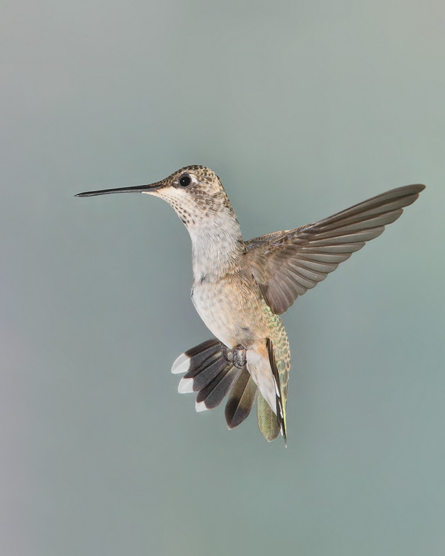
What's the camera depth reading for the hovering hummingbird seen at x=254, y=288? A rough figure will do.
21 cm
